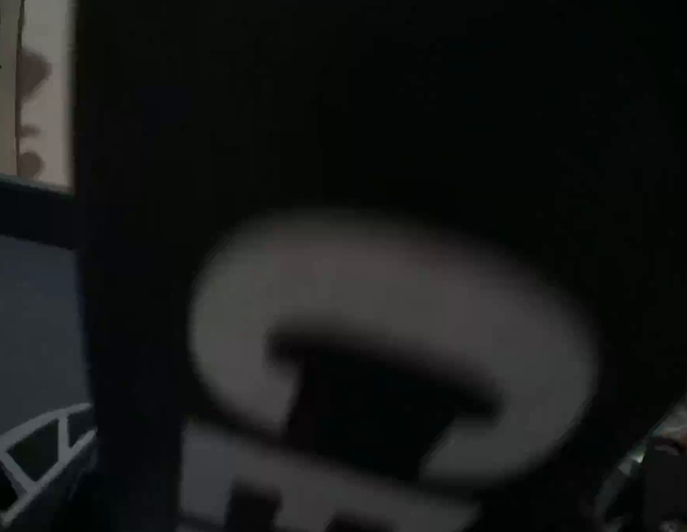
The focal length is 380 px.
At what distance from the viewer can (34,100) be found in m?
1.277

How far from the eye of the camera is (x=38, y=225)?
27.0 cm

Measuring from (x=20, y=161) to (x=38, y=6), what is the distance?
64.0 centimetres

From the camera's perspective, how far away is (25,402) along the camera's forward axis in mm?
177

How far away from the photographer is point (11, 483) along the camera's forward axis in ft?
0.179

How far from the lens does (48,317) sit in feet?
0.749

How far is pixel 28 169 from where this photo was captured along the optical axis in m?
1.398

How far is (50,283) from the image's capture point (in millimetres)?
251

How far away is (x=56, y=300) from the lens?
24.1 centimetres

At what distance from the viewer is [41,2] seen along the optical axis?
1112mm

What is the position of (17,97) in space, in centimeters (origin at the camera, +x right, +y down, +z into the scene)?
(-128.2, -69.2, 125.7)

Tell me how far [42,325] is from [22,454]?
0.211m

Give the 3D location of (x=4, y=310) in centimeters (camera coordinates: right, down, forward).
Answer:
(-23.1, 2.8, 21.9)

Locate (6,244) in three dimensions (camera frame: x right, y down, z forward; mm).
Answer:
(-277, -21, 267)
